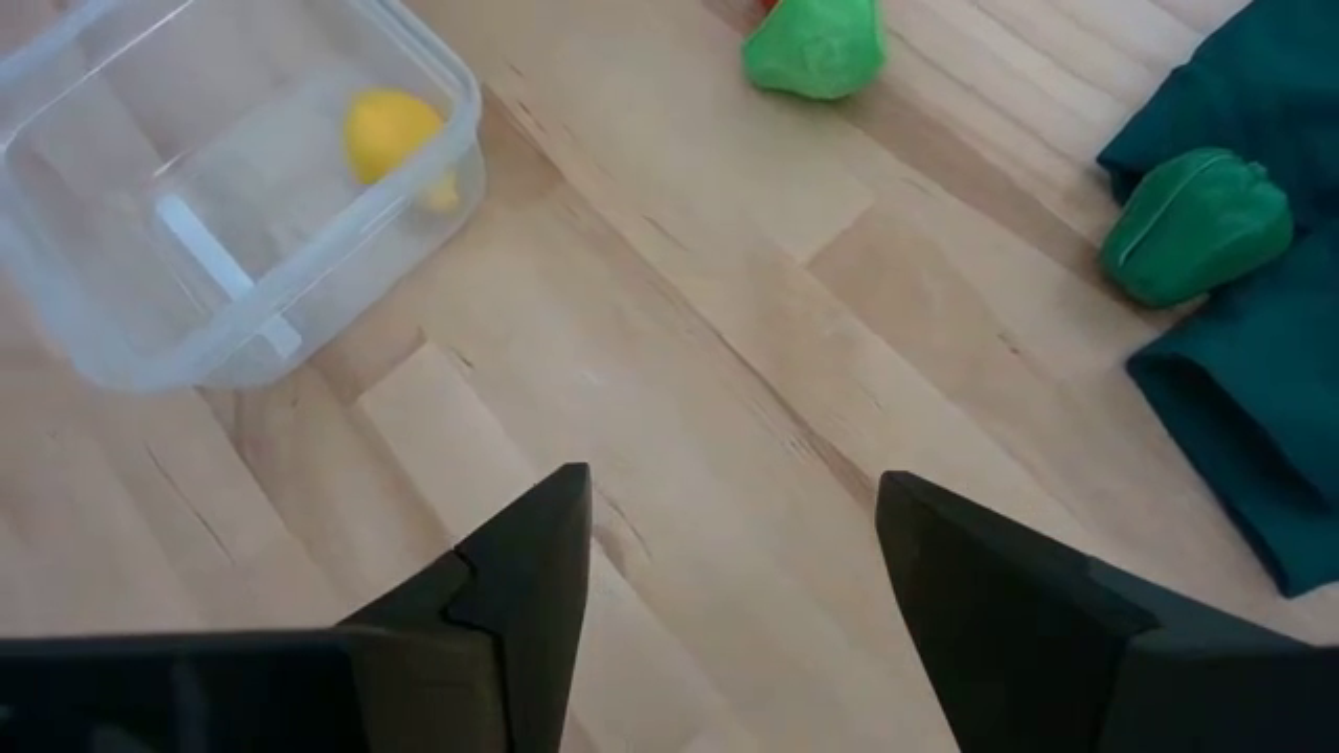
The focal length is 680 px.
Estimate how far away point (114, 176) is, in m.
0.324
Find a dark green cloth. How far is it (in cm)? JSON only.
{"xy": [1235, 375], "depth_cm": 23.0}
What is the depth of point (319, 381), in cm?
29.4
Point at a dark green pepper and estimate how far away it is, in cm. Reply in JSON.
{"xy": [1201, 231], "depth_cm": 23.9}
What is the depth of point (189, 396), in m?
0.298
